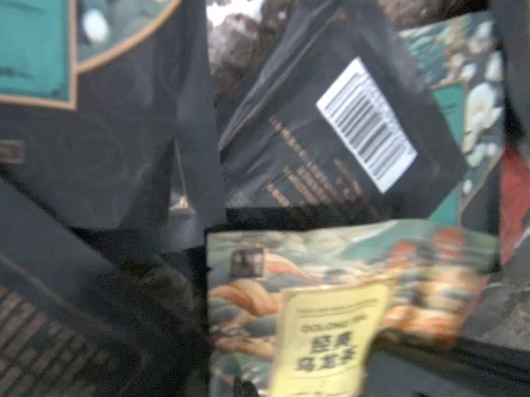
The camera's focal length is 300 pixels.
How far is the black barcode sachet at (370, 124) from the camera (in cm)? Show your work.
Actual size ≈ 1.8 cm
Edges: (345, 144), (391, 109)
Apparent size = √((391 - 345)² + (144 - 109)²) = 58 px
Depth = focal length · actual size / apparent size = 300 · 1.8 / 58 = 9.3 cm
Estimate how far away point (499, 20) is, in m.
0.103
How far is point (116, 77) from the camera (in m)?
0.062
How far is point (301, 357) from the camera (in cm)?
9.0
